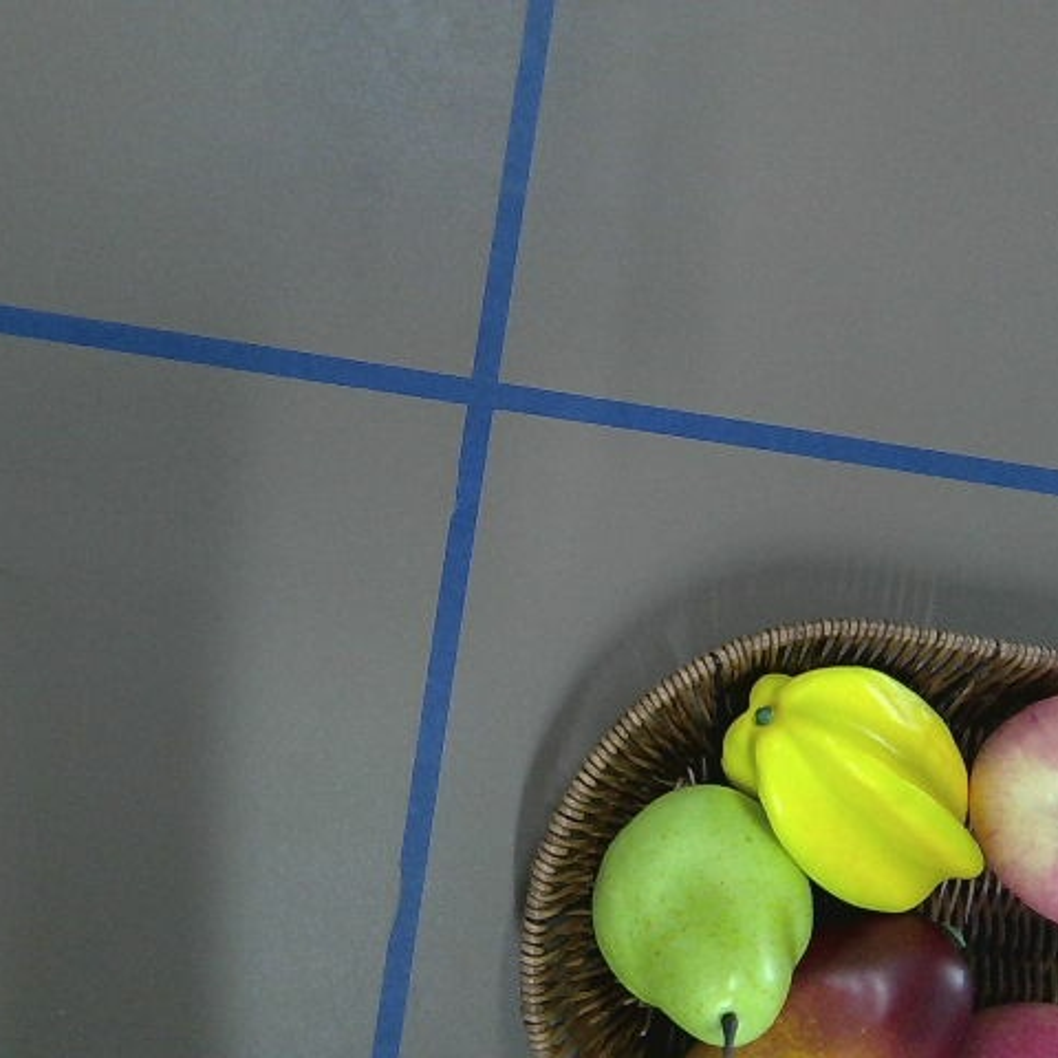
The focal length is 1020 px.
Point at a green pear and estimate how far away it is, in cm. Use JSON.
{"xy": [702, 904], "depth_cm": 32.1}
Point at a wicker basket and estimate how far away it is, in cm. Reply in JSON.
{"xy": [975, 682], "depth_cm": 37.4}
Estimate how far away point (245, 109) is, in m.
0.371
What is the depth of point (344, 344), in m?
0.376
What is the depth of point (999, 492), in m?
0.404
